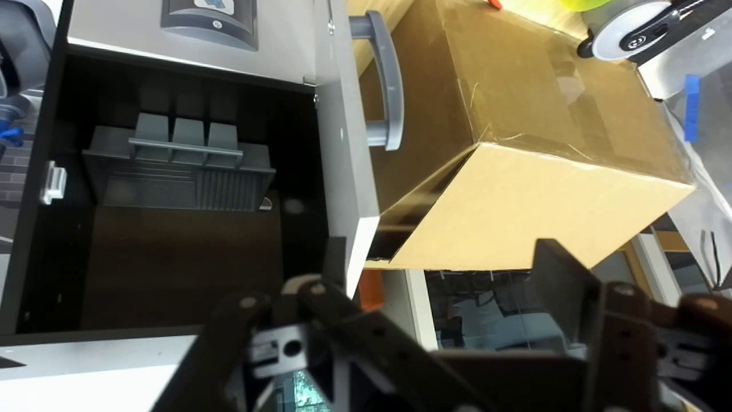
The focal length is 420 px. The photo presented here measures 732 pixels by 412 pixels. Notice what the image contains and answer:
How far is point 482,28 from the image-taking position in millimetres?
703

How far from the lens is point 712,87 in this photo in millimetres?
848

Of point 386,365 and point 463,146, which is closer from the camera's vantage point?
point 386,365

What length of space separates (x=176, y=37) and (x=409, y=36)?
416 millimetres

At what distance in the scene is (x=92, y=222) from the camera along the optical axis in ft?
2.02

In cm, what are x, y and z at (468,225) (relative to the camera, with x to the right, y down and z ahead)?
(19.2, 3.2, 78.4)

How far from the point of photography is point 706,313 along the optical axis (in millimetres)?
109

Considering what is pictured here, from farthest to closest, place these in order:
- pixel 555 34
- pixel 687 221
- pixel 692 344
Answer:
1. pixel 687 221
2. pixel 555 34
3. pixel 692 344

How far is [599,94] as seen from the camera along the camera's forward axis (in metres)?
0.78

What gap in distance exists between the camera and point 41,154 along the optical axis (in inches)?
15.04

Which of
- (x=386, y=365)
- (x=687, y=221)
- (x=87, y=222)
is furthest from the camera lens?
(x=687, y=221)

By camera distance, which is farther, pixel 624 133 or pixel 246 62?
pixel 624 133

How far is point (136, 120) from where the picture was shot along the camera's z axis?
53.7cm

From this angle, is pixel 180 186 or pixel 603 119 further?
pixel 603 119

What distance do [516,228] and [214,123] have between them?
58.1 cm

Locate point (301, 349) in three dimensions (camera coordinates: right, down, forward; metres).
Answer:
(-0.018, 0.040, 0.117)

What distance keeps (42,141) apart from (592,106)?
0.80 metres

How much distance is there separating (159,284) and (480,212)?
1.764 feet

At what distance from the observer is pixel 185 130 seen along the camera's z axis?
52.9 cm

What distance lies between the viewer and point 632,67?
885 millimetres

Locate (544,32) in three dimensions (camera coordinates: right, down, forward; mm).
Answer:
(337, -330, 791)

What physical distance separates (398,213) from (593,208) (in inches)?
14.29

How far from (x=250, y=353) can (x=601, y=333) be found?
3.24 inches
